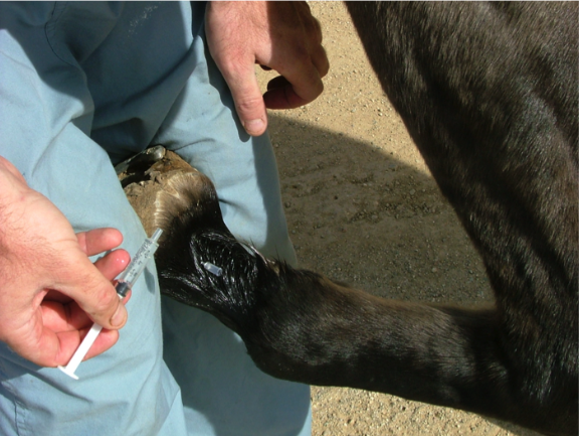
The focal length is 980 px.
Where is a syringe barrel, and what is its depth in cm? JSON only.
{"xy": [141, 260], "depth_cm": 72.4}
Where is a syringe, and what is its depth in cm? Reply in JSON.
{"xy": [122, 293], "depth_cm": 69.3}
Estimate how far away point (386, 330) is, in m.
0.817
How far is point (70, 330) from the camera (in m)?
0.681
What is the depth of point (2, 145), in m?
0.654
